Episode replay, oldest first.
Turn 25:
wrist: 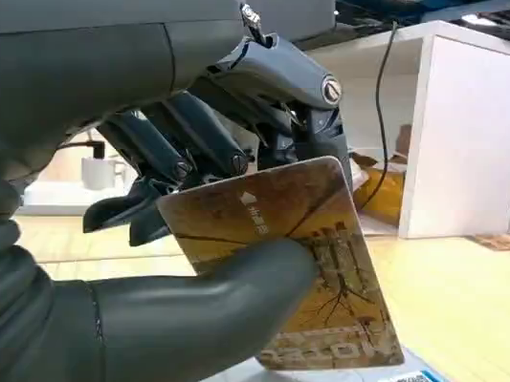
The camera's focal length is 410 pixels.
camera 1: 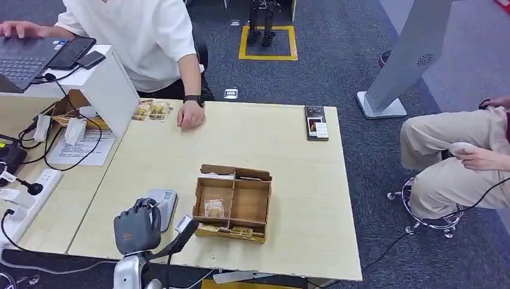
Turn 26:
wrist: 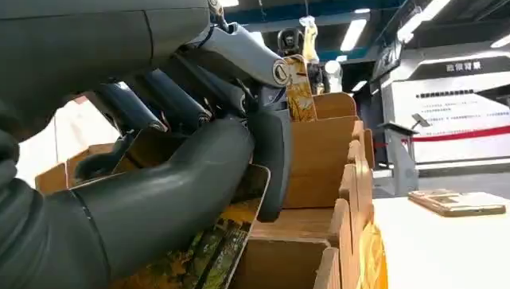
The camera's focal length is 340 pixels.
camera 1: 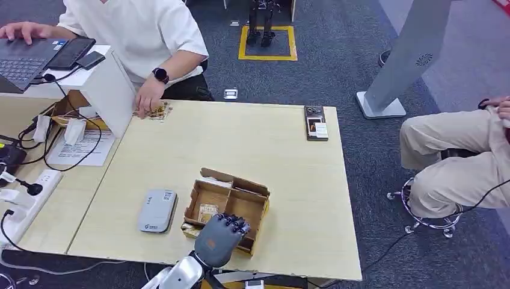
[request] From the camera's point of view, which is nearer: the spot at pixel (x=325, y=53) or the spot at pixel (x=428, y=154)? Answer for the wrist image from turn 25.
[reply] spot at pixel (x=428, y=154)
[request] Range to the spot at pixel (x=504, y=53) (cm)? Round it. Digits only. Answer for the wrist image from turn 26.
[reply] 549
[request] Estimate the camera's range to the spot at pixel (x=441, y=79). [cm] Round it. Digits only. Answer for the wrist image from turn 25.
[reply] 43
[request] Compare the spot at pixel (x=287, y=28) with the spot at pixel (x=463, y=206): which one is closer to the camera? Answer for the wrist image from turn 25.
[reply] spot at pixel (x=463, y=206)
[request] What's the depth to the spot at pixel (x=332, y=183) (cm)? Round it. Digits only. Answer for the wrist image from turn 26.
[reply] 25
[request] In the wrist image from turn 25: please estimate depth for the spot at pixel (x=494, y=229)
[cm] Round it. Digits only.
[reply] 50
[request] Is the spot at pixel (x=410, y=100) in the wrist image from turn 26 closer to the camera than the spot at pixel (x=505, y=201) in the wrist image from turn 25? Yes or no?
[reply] No
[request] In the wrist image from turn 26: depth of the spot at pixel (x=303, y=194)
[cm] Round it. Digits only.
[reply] 25
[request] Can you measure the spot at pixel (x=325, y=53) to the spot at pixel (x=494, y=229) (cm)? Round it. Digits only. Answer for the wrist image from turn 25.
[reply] 35
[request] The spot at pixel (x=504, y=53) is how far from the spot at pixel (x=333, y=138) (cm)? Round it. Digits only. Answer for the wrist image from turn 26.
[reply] 681
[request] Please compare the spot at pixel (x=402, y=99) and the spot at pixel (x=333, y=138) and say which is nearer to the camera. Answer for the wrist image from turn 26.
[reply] spot at pixel (x=333, y=138)
